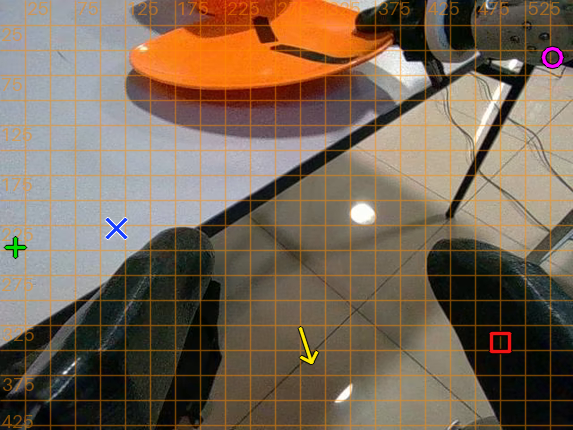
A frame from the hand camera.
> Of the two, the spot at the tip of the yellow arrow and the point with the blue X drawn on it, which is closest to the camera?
point with the blue X drawn on it
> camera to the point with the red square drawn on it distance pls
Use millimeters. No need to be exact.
72
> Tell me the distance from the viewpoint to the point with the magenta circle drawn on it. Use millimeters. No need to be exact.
232
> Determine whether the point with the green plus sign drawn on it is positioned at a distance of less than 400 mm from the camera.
yes
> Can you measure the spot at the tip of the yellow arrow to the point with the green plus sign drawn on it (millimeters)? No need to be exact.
735
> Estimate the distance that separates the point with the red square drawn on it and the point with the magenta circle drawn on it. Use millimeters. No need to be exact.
240
